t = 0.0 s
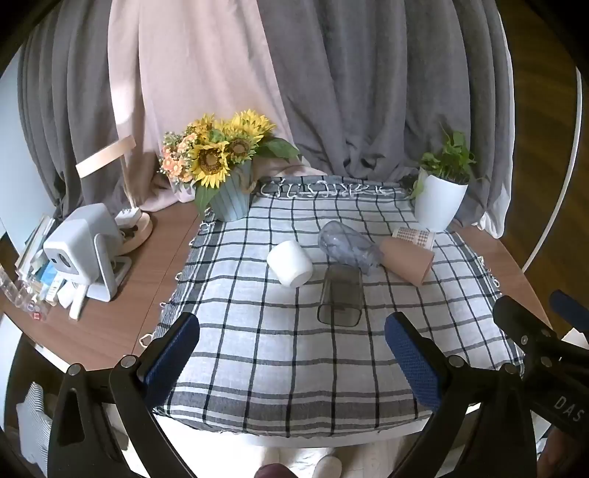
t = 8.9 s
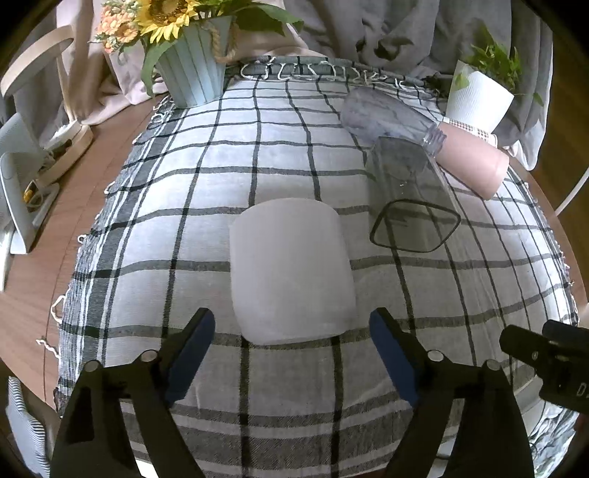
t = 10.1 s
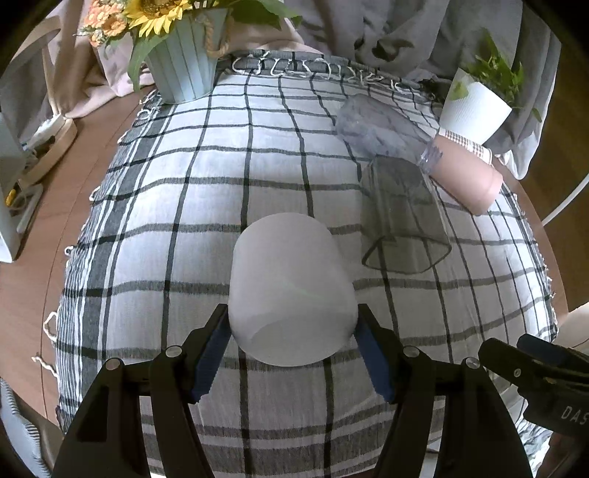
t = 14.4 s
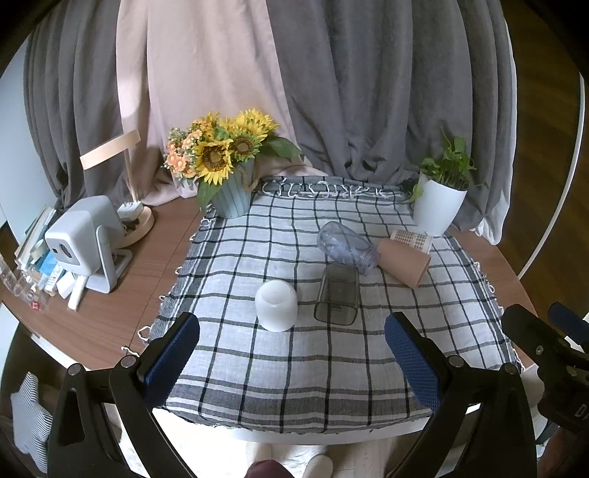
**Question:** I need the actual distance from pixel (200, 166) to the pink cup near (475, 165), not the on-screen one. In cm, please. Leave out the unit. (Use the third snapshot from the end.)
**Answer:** 32.5

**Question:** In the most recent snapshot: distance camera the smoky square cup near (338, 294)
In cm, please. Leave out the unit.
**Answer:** 40.6

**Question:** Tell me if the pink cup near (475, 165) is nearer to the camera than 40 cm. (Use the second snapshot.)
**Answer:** Yes.

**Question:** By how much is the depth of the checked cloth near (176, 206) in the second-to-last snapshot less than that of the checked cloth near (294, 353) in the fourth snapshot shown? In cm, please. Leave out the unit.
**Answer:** 13.2

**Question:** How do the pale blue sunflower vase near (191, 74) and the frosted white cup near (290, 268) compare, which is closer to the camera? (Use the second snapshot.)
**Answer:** frosted white cup

